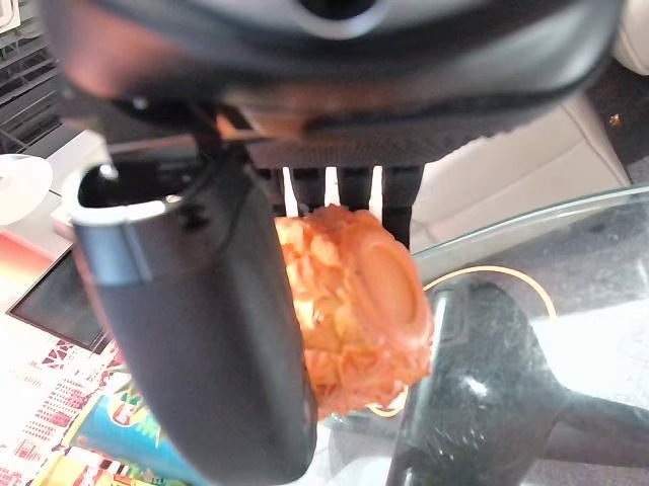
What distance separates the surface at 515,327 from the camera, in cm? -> 21.5
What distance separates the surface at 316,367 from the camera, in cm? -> 8.9
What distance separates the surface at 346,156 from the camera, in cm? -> 6.9
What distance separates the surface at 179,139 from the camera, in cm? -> 5.2
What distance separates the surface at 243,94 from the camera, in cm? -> 5.0
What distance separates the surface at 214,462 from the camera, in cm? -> 6.9
